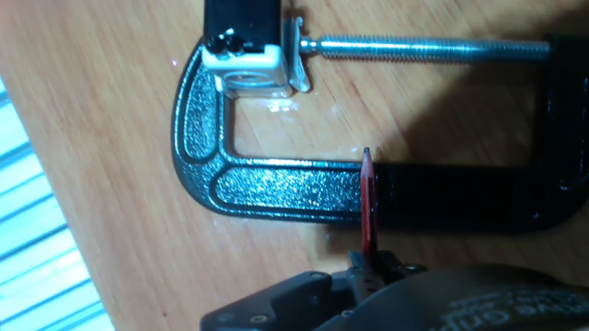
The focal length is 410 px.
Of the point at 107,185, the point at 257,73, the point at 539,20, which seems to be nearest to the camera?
the point at 257,73

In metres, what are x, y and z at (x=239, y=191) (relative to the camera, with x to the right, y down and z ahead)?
(-0.044, 0.018, 0.304)

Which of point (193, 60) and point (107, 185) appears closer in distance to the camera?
point (193, 60)

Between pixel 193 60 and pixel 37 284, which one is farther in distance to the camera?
pixel 37 284

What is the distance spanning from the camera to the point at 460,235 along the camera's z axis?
0.30m

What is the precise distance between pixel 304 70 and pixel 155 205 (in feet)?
0.51

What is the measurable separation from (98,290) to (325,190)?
7.69 inches

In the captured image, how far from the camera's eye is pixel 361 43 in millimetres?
287

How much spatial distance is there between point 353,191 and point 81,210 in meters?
0.21

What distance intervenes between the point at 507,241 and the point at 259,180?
0.602 feet

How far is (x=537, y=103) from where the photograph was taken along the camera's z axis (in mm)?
298

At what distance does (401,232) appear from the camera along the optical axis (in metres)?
0.31

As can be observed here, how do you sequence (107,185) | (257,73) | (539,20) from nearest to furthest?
(257,73) → (539,20) → (107,185)

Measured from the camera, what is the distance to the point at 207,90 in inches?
11.91

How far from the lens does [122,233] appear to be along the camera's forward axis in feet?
1.07

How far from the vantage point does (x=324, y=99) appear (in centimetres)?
31.2

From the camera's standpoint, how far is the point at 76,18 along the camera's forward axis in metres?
0.33

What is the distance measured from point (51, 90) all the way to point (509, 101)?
1.144ft

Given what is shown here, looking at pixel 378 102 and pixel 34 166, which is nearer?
pixel 378 102

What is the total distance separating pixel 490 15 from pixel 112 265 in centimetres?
34.0

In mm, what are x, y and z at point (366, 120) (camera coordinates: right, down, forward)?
(49, -35, 310)

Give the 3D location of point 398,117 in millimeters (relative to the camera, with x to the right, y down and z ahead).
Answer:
(72, -37, 308)

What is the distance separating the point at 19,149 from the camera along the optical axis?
334 millimetres
